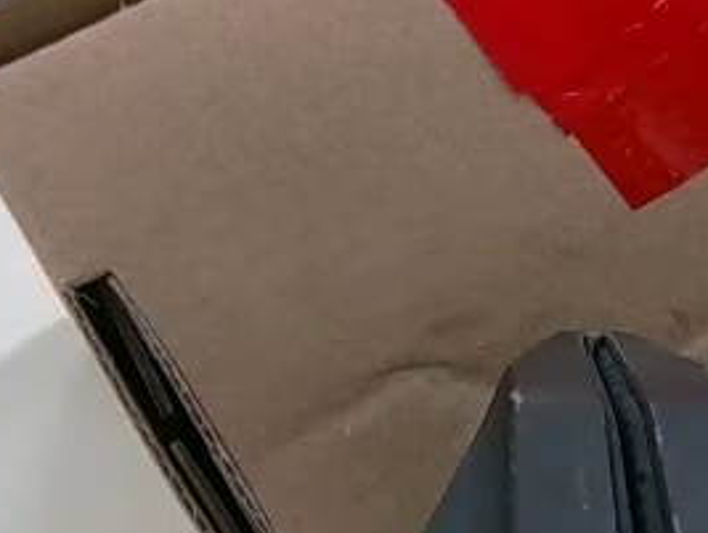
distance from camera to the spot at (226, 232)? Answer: 11.3 cm.
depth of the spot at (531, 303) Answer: 10.7 cm.
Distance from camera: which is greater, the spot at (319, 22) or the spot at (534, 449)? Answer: The spot at (319, 22).
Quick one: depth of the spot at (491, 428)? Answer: 7.4 cm.
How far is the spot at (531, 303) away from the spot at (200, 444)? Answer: 3.6 cm.
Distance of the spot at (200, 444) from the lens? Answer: 10.4 cm.
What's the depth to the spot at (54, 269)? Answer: 11.3 cm.
